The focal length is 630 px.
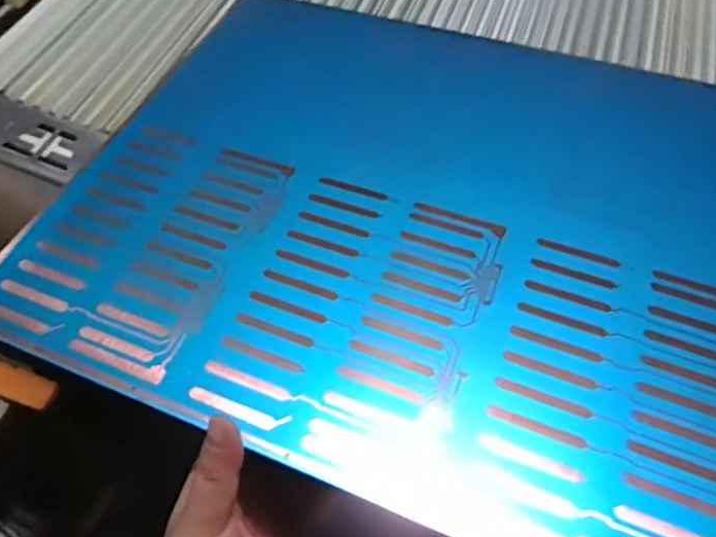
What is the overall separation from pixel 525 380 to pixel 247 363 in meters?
0.160

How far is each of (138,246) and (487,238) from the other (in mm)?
234

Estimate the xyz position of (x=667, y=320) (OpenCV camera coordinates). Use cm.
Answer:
(18.2, 3.1, 39.6)

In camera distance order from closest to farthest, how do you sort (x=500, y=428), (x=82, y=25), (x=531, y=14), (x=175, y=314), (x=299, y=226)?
(x=500, y=428)
(x=175, y=314)
(x=299, y=226)
(x=82, y=25)
(x=531, y=14)

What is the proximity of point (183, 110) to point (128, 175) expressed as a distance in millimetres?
80

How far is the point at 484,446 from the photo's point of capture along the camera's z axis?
342 mm

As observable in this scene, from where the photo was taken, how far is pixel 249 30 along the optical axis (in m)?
0.570

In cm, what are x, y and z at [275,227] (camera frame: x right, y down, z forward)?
(-5.8, -2.8, 43.0)

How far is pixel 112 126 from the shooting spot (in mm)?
493

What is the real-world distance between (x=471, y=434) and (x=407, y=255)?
4.96 inches

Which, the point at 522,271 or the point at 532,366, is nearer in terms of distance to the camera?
the point at 532,366

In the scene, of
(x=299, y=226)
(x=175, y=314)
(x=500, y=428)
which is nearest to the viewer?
(x=500, y=428)

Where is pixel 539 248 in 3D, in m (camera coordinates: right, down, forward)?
(0.117, -0.013, 0.428)

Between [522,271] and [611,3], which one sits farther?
[611,3]

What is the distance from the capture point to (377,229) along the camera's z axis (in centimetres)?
43.2

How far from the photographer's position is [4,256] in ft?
1.341

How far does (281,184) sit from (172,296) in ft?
0.395

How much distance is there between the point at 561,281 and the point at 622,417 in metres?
0.092

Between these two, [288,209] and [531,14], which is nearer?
[288,209]

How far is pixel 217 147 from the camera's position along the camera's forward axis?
1.564 ft

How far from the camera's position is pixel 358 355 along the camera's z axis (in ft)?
1.216

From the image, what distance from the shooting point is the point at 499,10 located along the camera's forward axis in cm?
68.5

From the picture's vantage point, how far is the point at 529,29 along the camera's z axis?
0.667 m
